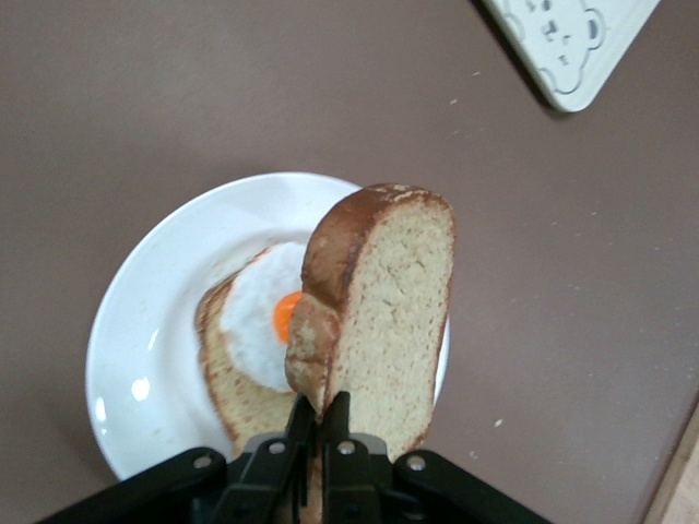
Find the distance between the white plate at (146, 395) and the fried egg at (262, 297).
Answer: Best guess: 8.4 cm.
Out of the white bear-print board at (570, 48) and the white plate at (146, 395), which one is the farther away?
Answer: The white bear-print board is more distant.
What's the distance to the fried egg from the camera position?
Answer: It's 24.7 cm away.
